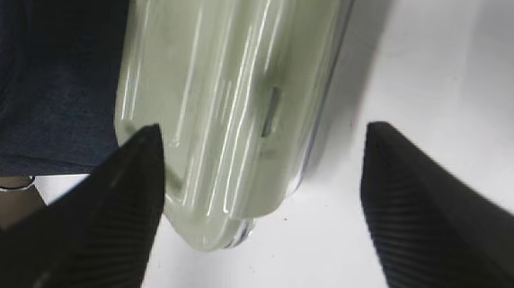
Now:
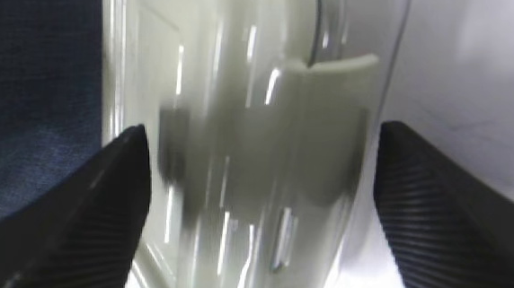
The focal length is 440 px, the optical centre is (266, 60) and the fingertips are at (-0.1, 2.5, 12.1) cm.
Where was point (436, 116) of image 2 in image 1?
[377, 47]
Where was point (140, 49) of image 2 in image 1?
out of view
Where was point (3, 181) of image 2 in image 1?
[13, 119]
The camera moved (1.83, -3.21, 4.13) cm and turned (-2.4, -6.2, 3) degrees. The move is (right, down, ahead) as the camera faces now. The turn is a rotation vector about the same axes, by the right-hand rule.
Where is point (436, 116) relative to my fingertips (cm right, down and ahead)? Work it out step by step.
Match in image 1: (377, 47)
Lens distortion: small
Without the rotation = (377, 47) rotated by (2.4, 6.2, -3) degrees = (428, 20)
Shift in y = 20 − 116 = -96 px
Pixels from centre = 20 − 60 = -40 px
Depth = (focal length × move down − pixels from centre × move ahead) ÷ shift = (440 × (-3.21) − (-40) × 4.13) ÷ (-96) = (-1412.4 − (-165.2)) ÷ (-96) = -1247.2 ÷ (-96) = 13.0 cm
Right of the camera = (x − centre x) × depth ÷ focal length = (436 − 266) × 13.0 ÷ 440 = 5.0 cm
Down from the camera = (y − centre y) × depth ÷ focal length = (116 − 60) × 13.0 ÷ 440 = 1.7 cm
Offset = (right, down, depth) − fingertips = (5.0, 1.7, 13.0) − (-0.1, 2.5, 12.1) = (5.1, -0.8, 0.9) cm
If I closed now, would that point be between the fingertips? no
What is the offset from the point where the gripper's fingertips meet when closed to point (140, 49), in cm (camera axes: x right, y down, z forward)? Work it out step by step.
Match in image 1: out of view, so can't triangulate
Depth by eye ≈ 12.8 cm
Right of the camera = (x − centre x) × depth ÷ focal length = (140 − 266) × 12.8 ÷ 440 = -3.7 cm
Down from the camera = (y − centre y) × depth ÷ focal length = (49 − 60) × 12.8 ÷ 440 = -0.3 cm
Offset = (right, down, depth) − fingertips = (-3.7, -0.3, 12.8) − (-0.1, 2.5, 12.1) = (-3.6, -2.8, 0.7) cm
If I closed now, would that point be between the fingertips? no
